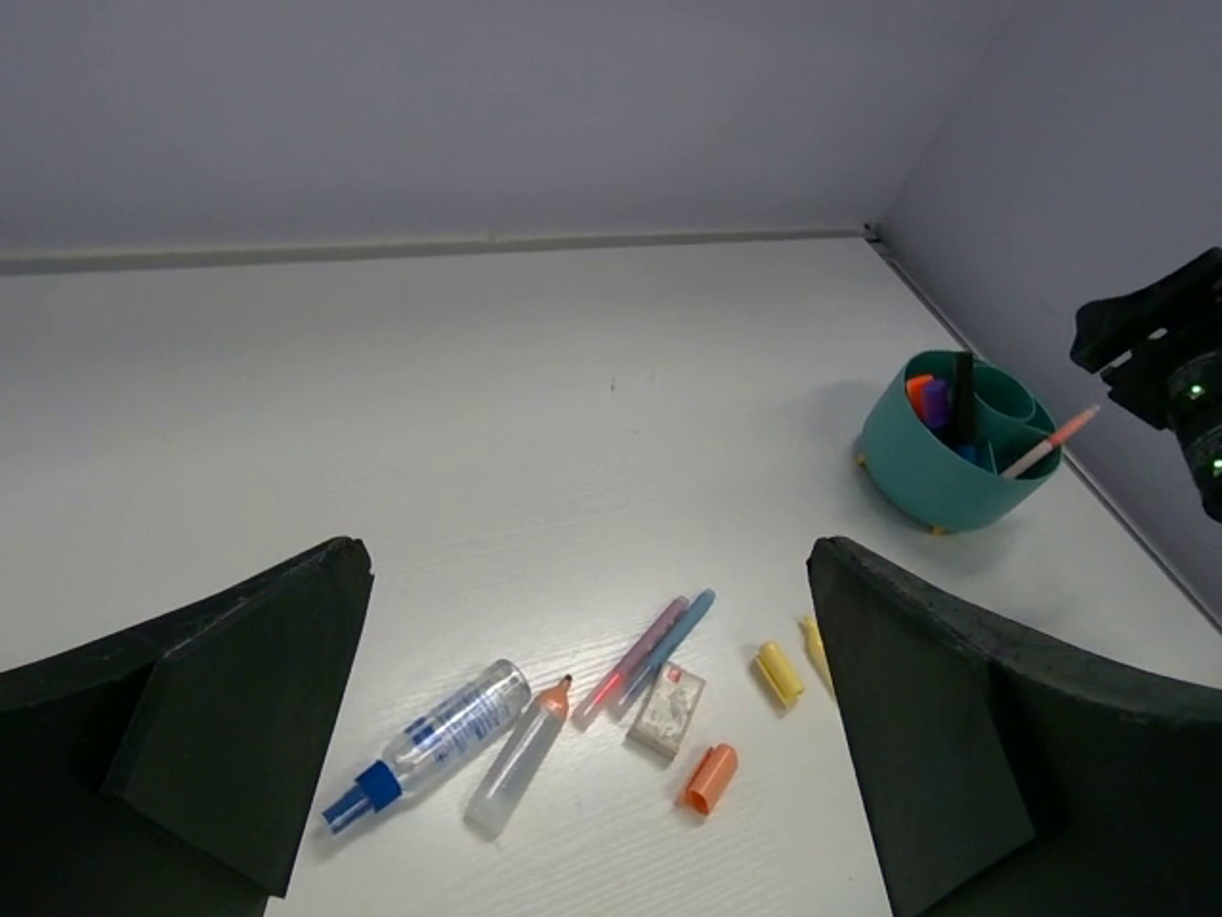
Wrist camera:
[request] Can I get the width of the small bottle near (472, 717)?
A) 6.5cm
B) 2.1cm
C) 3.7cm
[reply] C
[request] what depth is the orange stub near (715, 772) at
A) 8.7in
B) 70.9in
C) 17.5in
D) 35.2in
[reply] C
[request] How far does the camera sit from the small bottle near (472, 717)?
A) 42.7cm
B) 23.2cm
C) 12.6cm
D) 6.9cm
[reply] A
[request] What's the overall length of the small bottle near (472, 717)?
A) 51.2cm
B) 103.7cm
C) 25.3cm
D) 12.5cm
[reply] D
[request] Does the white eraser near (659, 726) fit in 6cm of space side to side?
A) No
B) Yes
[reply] B
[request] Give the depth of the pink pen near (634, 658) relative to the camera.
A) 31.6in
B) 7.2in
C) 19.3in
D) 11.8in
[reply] C
